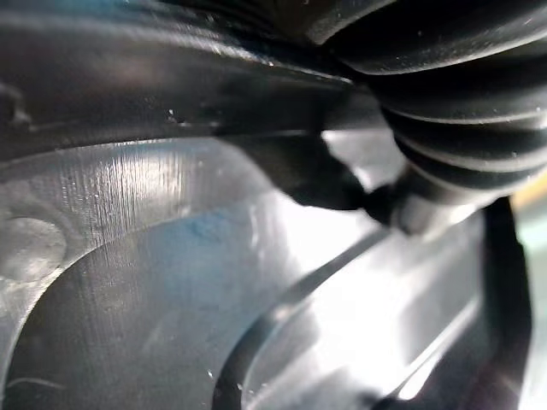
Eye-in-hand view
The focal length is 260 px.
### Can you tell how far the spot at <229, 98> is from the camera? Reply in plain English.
Its depth is about 9.4 cm.

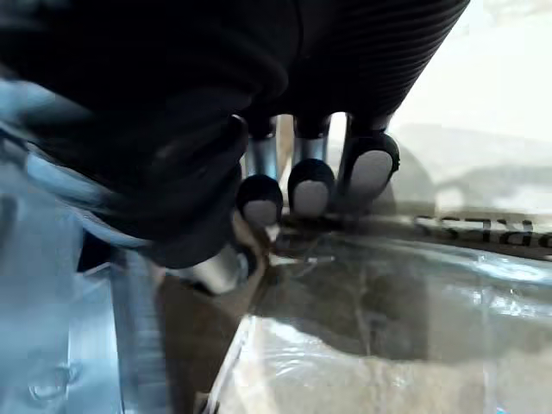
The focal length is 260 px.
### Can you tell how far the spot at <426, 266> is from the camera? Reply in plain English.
Its depth is about 10.6 cm.

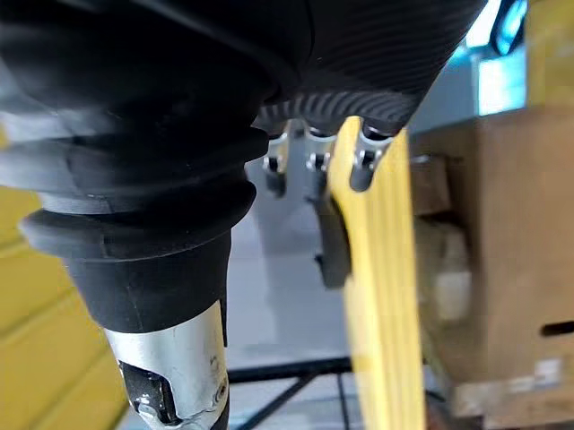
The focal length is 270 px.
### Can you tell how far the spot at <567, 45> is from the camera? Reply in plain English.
Its depth is about 46.3 cm.

